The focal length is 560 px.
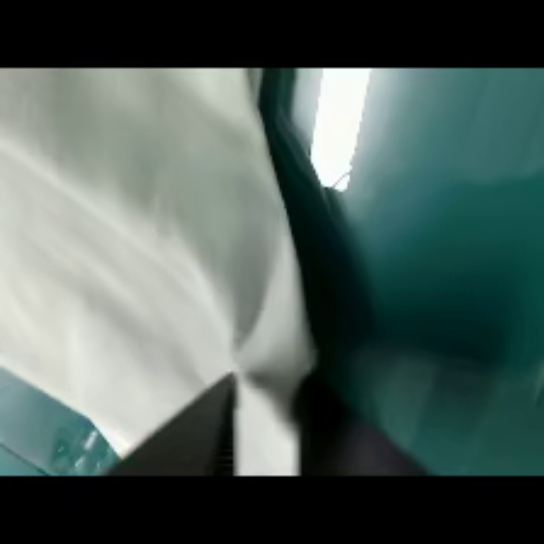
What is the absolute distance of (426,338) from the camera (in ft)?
0.441

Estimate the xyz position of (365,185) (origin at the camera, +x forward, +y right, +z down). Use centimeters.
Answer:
(12.3, 2.9, -2.6)

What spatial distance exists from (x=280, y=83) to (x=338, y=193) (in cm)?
2.7

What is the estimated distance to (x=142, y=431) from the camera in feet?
0.690

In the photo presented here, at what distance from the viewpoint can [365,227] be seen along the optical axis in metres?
0.128

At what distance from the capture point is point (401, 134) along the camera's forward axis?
0.114 m

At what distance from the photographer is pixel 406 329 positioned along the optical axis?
13.6 cm

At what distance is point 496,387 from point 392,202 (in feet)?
0.167

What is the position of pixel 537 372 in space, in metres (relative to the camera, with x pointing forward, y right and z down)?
(0.125, 0.067, 0.016)

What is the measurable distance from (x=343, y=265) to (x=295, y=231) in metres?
0.015

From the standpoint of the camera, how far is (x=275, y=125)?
127mm

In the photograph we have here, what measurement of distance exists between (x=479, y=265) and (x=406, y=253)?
0.015 meters

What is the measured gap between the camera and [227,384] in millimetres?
154

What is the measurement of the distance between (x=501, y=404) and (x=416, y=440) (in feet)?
0.087

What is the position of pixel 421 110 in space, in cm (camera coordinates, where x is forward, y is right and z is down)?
(11.0, 3.7, -3.8)

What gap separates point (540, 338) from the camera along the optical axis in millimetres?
121

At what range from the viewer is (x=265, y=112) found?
0.415 ft

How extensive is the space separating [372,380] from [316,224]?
1.78 inches
